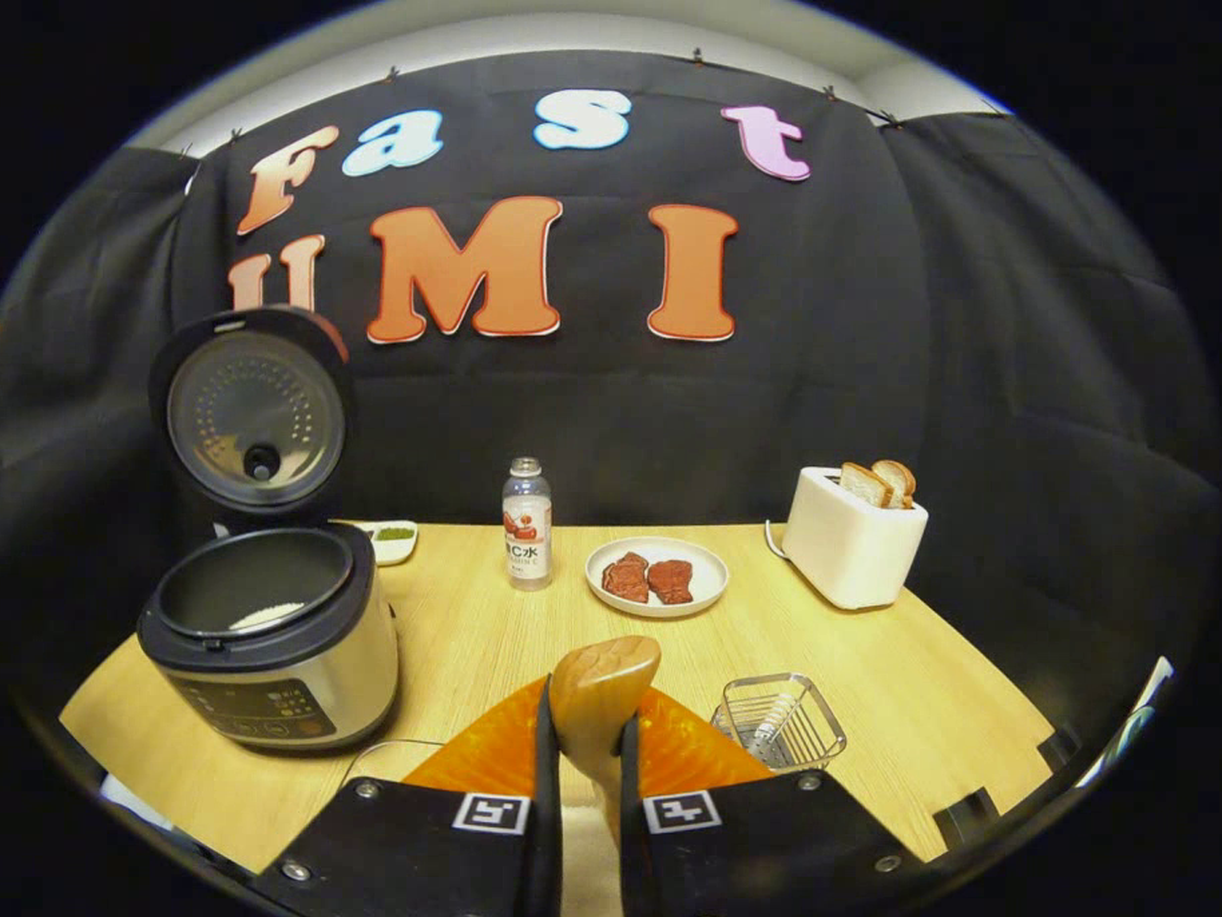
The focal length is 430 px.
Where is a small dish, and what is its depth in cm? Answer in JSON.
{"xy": [651, 546], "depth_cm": 69.9}
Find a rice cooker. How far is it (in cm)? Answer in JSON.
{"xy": [265, 623], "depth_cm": 22.3}
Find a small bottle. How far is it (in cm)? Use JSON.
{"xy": [527, 499], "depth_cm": 55.9}
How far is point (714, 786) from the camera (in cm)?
6.3
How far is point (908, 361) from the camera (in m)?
0.716
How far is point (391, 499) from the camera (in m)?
0.840
